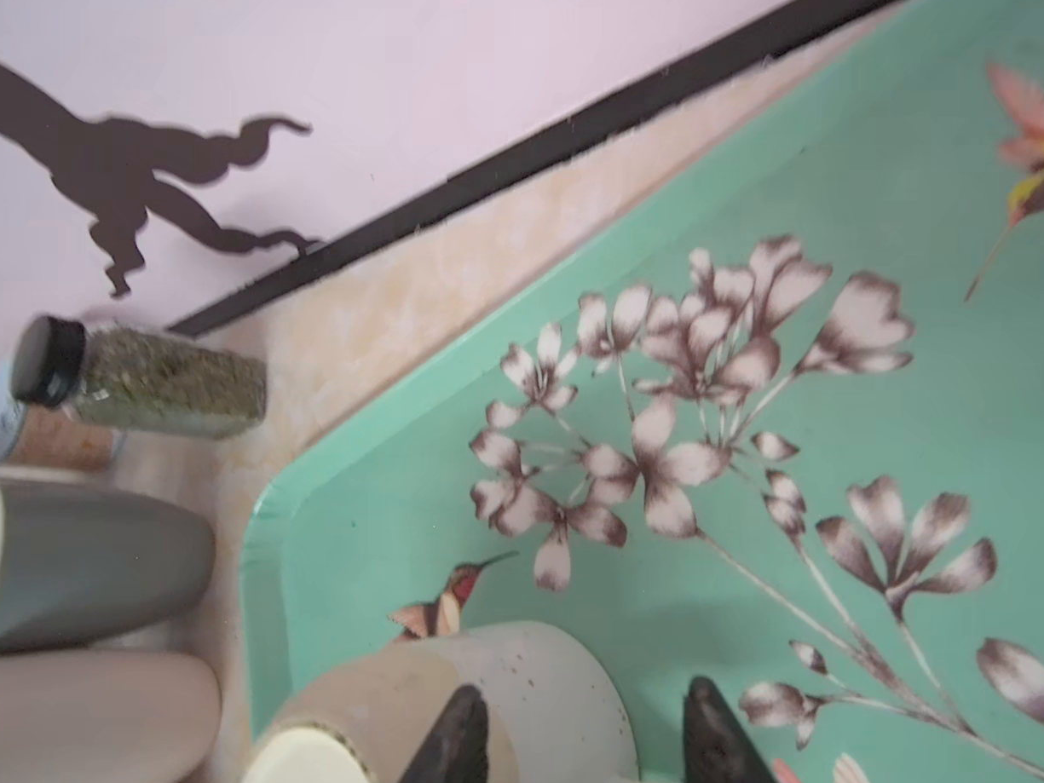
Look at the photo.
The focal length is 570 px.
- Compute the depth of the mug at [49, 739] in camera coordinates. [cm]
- 24.3 centimeters.
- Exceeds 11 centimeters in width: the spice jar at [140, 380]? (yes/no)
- No.
